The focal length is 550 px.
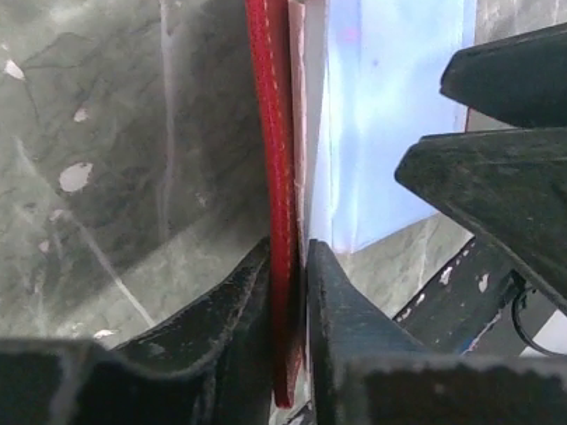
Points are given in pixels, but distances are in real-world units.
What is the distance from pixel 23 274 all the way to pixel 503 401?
0.429 ft

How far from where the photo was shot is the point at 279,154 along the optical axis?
11.7 centimetres

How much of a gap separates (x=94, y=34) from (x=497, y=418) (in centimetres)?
12.6

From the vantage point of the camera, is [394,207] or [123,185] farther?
[394,207]

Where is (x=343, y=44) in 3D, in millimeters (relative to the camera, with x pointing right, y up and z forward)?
(18, 51, 163)

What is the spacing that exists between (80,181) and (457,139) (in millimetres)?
92

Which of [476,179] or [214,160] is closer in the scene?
[476,179]

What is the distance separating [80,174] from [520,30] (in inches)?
8.23

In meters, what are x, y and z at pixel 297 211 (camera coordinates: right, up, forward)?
(0.003, 0.000, 0.131)

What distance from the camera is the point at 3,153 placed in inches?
4.97

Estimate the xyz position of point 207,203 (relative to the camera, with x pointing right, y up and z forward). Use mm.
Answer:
(-22, 3, 166)

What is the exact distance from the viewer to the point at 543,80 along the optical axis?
148mm

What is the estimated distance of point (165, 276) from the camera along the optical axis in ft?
0.54

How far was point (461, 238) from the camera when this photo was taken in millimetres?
269

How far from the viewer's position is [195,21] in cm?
14.5

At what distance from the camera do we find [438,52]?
0.19 m

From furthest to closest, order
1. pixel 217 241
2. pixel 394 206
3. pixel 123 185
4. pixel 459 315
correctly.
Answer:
pixel 459 315 → pixel 394 206 → pixel 217 241 → pixel 123 185

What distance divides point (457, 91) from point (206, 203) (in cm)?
8.3

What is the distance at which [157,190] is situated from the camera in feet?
0.51

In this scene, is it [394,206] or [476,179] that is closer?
[476,179]

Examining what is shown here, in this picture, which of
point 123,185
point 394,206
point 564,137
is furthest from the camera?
point 394,206

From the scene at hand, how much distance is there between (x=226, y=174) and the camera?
16.7 centimetres

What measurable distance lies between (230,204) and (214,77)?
1.57 inches
